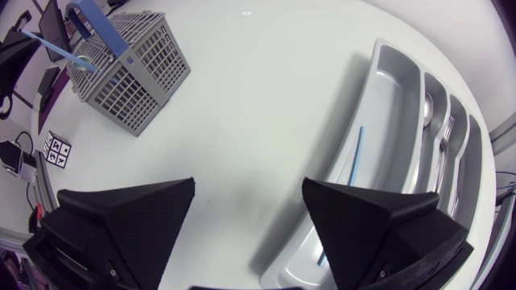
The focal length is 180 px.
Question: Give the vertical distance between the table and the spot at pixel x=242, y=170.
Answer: 0.0 cm.

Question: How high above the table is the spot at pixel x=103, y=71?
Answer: 12.0 cm.

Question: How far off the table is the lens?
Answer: 20.8 cm.

